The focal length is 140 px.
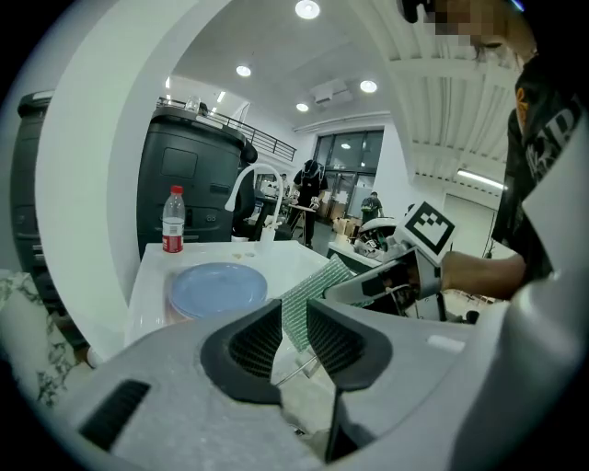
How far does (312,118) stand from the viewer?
5.503m

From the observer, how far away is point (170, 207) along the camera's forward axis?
304 millimetres

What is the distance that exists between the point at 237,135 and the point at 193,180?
1.061 ft

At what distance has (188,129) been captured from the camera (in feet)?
1.463

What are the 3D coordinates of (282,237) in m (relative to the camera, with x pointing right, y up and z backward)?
(-0.104, -0.043, -1.179)

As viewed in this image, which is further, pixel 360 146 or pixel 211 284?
pixel 360 146

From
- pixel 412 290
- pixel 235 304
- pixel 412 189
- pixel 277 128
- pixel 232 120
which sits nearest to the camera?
pixel 412 290

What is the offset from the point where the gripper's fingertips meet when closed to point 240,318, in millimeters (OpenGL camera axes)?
(-36, 8, 47)

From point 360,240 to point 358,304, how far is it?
1.150 meters

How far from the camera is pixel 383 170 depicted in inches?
155.19

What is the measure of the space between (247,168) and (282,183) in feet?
0.536

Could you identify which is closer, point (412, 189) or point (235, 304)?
point (235, 304)

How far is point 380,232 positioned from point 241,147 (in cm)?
124.0

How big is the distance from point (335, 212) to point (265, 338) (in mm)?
5990

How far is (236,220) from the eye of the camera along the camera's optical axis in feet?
3.570

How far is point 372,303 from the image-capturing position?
17.1 centimetres

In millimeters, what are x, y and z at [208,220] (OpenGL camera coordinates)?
(-468, 67, -678)

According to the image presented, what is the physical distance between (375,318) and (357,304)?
0.118 m

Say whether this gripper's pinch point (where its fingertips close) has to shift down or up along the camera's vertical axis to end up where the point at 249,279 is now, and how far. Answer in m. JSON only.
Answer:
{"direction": "down", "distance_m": 0.093}

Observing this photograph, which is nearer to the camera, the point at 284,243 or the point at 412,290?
the point at 412,290

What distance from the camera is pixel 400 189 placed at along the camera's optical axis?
363.0cm

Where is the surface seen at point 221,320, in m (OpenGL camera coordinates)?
(-0.037, -0.045, -0.058)

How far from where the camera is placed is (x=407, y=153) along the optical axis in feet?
7.305

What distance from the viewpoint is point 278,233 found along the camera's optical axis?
3.815 ft

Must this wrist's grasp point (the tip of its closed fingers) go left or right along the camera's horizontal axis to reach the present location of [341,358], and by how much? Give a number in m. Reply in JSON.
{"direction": "right", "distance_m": 0.020}

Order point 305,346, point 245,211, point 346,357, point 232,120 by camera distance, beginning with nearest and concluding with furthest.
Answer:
point 346,357 → point 305,346 → point 245,211 → point 232,120

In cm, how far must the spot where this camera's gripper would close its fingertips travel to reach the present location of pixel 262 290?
28.2
